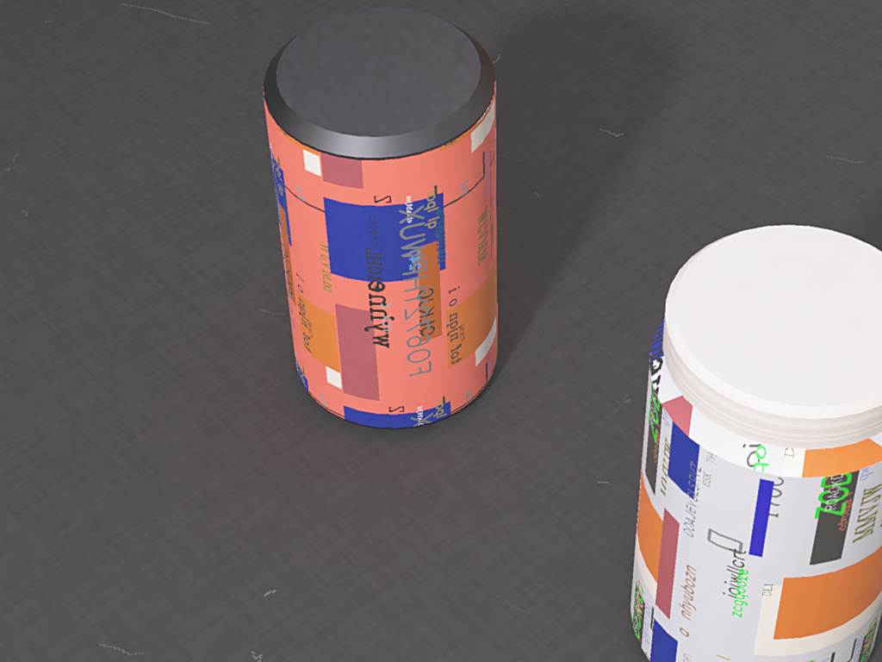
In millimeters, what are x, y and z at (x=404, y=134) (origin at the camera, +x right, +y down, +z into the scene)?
(-10, -53, 519)

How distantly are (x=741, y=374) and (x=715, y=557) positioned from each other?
59 millimetres

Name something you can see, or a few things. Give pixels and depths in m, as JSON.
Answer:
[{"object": "can", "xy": [387, 213], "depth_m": 0.534}]

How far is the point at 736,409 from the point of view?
44.3 cm

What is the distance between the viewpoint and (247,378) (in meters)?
0.623

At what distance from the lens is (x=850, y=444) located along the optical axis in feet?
1.474

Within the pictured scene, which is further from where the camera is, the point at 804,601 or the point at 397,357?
the point at 397,357

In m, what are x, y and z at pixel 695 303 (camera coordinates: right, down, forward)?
(0.062, -0.007, 0.461)

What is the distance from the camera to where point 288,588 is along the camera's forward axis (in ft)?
1.854

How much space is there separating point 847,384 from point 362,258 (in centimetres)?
16.1

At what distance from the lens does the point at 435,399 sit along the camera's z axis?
0.595m

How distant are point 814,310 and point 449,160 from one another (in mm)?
120

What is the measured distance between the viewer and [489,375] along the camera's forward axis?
0.612 m

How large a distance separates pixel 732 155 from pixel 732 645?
9.50 inches

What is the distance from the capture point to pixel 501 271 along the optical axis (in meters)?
0.654

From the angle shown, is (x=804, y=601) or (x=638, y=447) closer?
(x=804, y=601)

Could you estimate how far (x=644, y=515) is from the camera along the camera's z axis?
0.505 meters

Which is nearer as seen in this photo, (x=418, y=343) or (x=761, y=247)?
(x=761, y=247)
